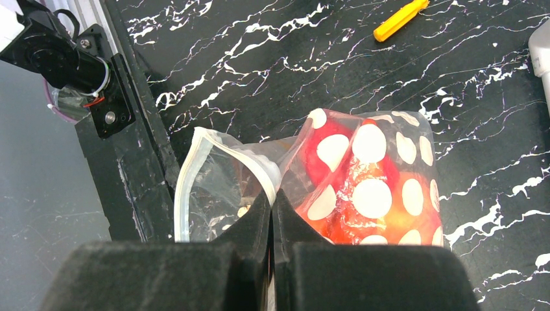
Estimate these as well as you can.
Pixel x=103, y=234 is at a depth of 16.9 inches.
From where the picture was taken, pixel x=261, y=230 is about 3.6 inches away.
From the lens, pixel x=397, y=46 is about 13.2 inches away.
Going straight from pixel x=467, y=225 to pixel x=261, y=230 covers 11.6 inches.
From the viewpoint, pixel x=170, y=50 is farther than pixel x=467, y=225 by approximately 5.4 inches.
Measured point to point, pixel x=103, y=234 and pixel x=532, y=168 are 22.0 inches apart.
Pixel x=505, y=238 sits 11.2 inches from the camera.
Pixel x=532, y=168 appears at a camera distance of 11.2 inches.
